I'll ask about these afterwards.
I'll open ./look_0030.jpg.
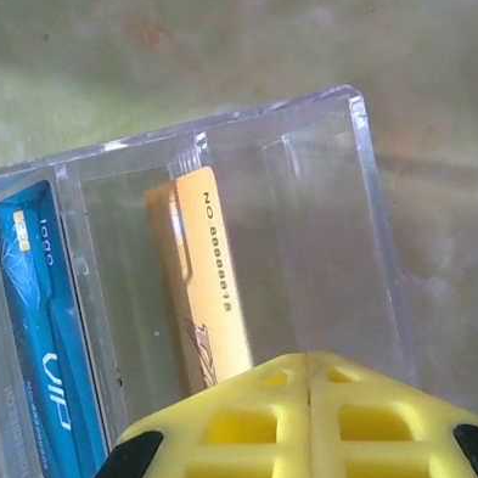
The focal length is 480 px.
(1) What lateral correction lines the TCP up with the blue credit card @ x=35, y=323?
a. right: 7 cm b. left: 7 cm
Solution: b
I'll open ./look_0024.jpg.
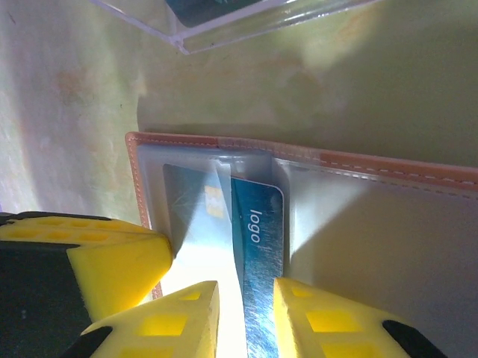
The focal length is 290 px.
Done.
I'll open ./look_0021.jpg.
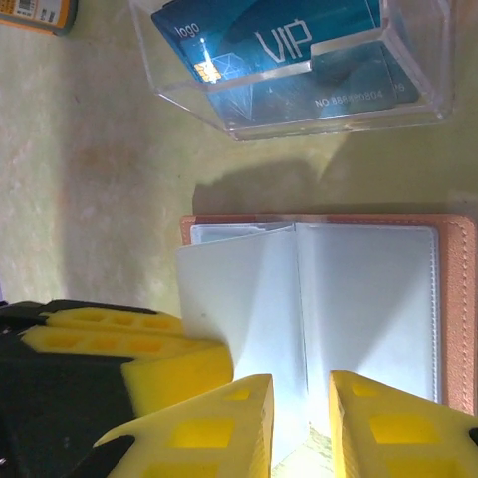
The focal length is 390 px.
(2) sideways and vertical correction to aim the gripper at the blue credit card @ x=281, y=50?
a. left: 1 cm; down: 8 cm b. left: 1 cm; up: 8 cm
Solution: b
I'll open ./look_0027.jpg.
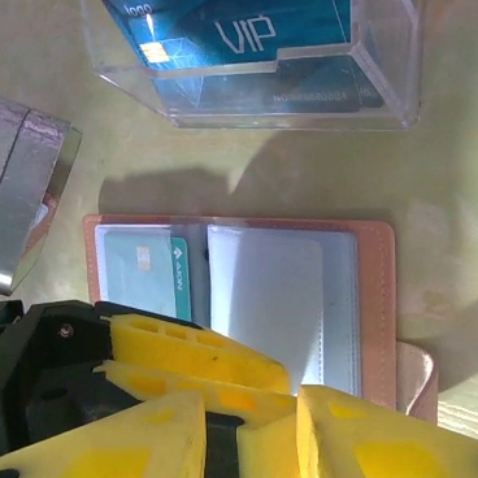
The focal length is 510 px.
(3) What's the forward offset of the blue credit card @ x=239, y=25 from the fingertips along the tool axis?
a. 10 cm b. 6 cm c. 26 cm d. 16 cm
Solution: a
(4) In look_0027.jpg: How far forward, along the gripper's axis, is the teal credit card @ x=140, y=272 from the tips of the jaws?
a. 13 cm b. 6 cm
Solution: a
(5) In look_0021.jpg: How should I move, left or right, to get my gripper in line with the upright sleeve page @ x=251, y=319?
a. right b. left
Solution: b
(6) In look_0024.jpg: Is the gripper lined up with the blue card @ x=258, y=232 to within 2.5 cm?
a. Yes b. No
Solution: a
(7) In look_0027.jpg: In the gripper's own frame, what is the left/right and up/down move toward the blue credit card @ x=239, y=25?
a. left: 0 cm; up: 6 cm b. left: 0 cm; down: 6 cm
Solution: a
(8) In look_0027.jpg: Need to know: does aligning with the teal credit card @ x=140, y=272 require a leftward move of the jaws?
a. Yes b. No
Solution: a
